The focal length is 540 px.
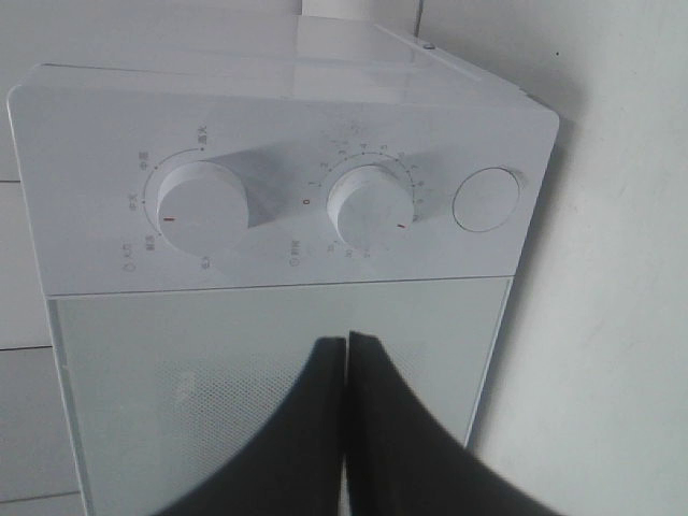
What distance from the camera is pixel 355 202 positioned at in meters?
0.235

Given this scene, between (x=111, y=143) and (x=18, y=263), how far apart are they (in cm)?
80.7

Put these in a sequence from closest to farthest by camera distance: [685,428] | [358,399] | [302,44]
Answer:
[358,399], [685,428], [302,44]

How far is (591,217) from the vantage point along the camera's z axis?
262 millimetres

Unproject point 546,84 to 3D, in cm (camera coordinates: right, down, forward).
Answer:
(11.2, -8.4, 29.8)

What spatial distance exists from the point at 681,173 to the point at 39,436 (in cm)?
114.9

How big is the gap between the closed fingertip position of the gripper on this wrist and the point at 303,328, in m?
0.166

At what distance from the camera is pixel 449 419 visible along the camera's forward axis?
346mm

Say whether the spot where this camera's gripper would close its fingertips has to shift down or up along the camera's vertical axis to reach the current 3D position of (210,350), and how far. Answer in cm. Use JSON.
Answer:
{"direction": "down", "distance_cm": 2.7}

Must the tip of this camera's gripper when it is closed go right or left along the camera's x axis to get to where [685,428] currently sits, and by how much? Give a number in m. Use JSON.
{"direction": "right", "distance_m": 0.132}

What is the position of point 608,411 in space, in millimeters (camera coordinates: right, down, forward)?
(123, 81, 251)

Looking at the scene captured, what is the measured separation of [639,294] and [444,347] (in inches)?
4.45

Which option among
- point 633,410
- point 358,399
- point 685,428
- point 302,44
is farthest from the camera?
point 302,44

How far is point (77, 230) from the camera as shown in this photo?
230mm

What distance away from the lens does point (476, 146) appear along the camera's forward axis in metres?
0.254

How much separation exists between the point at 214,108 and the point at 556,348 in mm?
212

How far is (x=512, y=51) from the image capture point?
332 mm

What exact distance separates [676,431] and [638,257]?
7.1 centimetres

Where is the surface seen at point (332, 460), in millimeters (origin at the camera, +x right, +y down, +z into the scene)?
(-2, 31, 75)

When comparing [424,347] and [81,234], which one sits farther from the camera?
[424,347]

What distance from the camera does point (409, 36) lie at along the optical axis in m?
0.447

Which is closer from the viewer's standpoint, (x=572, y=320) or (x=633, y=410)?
(x=633, y=410)

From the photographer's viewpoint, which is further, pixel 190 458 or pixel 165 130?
pixel 190 458

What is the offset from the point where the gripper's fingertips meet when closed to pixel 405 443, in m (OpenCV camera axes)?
(0.008, -0.002, -0.045)

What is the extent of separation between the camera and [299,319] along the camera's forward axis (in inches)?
11.03

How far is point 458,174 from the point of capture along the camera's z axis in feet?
0.847

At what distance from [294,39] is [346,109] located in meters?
0.153
